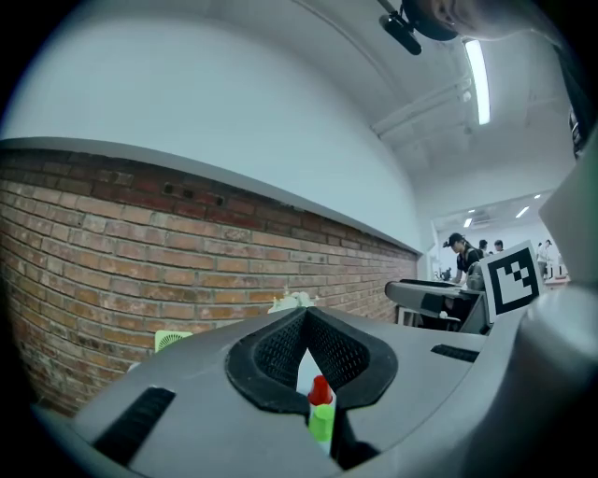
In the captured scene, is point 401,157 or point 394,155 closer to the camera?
point 394,155

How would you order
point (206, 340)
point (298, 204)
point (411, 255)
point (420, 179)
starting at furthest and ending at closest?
point (420, 179), point (411, 255), point (298, 204), point (206, 340)

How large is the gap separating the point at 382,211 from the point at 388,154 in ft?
3.68

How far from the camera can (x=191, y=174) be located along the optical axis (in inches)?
16.62

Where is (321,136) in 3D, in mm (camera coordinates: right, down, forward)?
(102, -567, 693)

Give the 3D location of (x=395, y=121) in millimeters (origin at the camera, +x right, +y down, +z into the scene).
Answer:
(1113, -1406, 1243)

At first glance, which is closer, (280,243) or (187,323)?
(187,323)

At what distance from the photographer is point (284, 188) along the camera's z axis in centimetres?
49.9

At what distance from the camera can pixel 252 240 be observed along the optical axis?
0.55 meters

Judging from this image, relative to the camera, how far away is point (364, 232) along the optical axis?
1.07 metres

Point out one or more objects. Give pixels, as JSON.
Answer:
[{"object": "green cup", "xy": [321, 423]}, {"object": "red cup", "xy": [321, 391]}]

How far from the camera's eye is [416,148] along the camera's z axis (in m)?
1.77

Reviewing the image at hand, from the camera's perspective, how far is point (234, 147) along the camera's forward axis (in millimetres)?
396

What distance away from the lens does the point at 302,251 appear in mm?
682

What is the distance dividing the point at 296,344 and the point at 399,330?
0.230 feet

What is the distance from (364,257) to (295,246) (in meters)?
0.62

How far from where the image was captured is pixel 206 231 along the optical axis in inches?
17.52

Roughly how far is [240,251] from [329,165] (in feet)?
1.94
